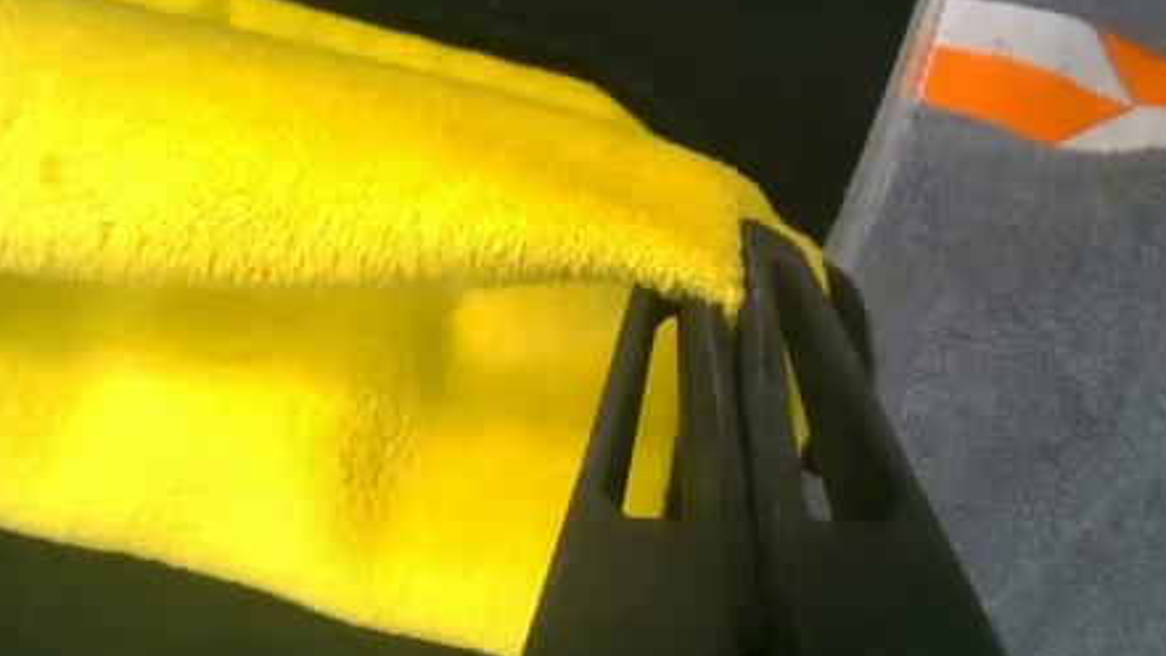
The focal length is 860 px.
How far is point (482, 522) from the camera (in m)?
0.169
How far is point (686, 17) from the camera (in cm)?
20.6
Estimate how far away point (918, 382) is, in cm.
17.8
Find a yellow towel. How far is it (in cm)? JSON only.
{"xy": [233, 239], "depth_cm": 13.3}
